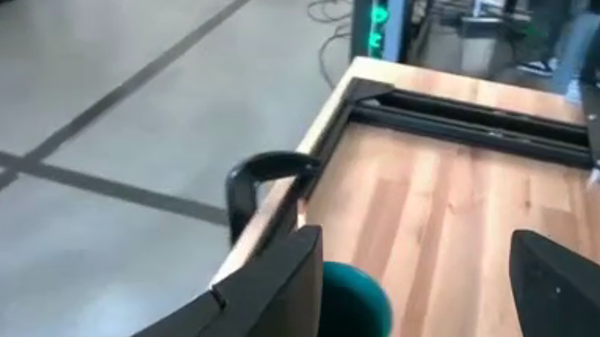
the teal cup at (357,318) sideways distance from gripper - 2.3 centimetres left.
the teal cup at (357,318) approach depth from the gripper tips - 18.3 centimetres.
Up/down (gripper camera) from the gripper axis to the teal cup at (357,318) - Down.
